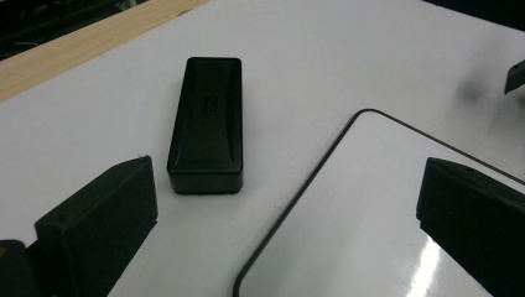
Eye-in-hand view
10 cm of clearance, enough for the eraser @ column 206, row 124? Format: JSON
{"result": true}

